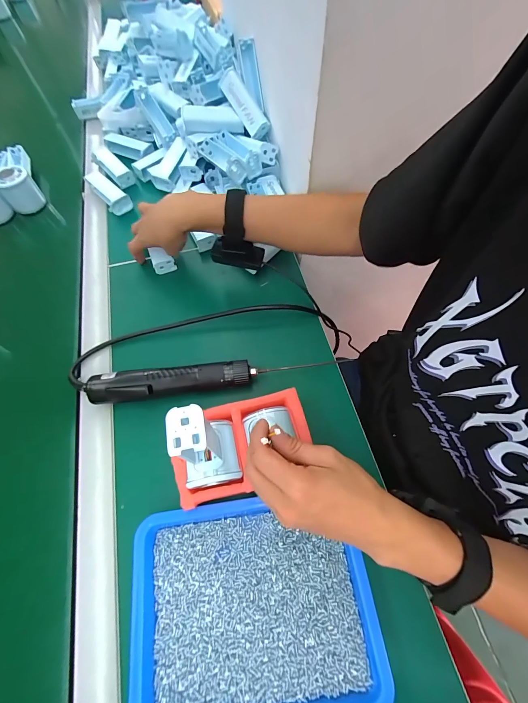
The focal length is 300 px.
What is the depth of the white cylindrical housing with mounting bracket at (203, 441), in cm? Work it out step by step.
Edges: (190, 404), (208, 487)
Actual span ≈ 7.4 cm
Span in the image = √((208 − 190)² + (487 − 404)²) = 85 px
Depth = focal length × actual span ÷ span in the image = 300 × 7.4 ÷ 85 = 26.1 cm
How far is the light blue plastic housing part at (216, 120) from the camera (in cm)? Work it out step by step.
Edges: (180, 120), (240, 119)
Actual span ≈ 9.9 cm
Span in the image = √((240 − 180)² + (120 − 119)²) = 60 px
Depth = focal length × actual span ÷ span in the image = 300 × 9.9 ÷ 60 = 49.5 cm
